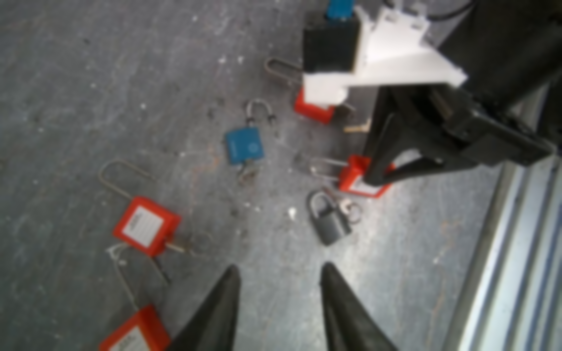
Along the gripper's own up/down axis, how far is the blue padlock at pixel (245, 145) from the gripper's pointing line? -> 9 mm up.
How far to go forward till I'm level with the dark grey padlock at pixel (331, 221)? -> 99 mm.
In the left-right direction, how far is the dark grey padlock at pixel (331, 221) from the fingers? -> 56 mm to the right.
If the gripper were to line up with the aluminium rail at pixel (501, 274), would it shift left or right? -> Right.
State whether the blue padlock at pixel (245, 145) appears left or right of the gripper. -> Left.
